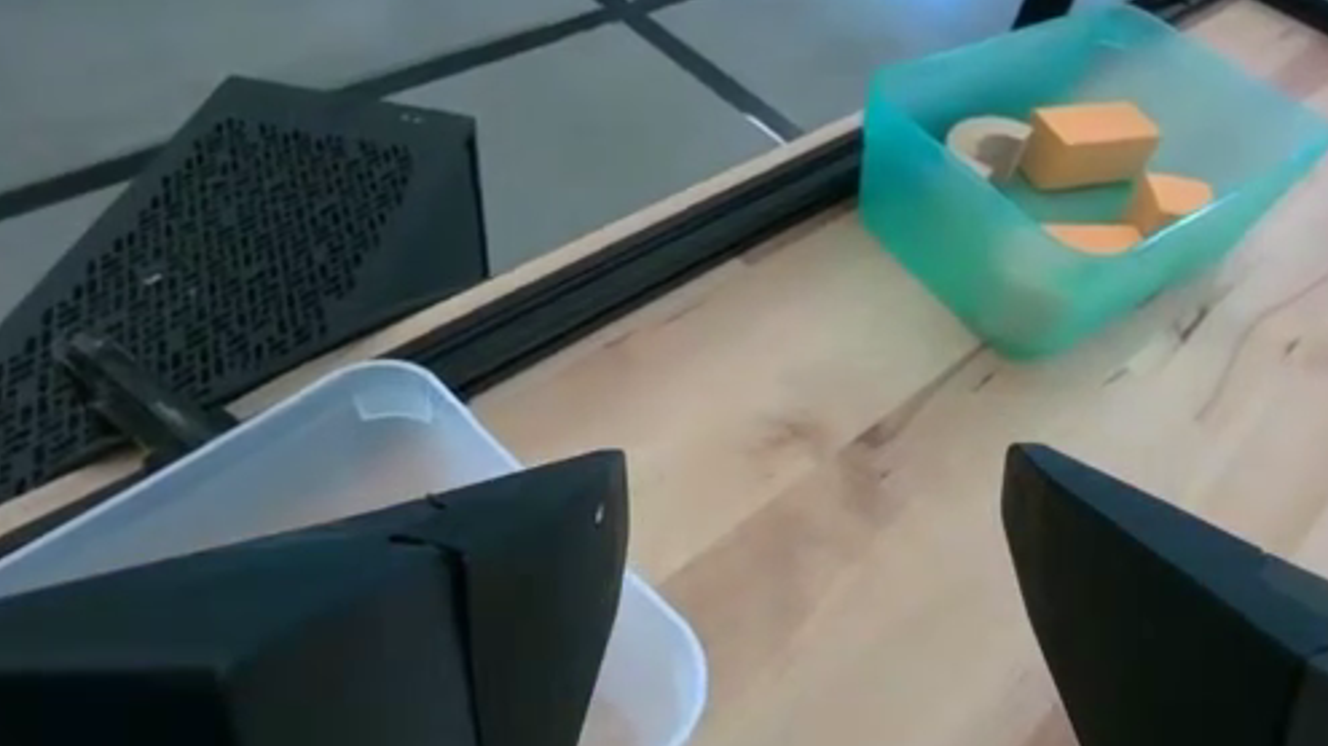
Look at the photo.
Width of the orange block at (x=1095, y=138) greater than 8 cm? Answer yes or no. no
Estimate the physical length of the orange block at (x=1095, y=138) from the picture. (in cm) 6.5 cm
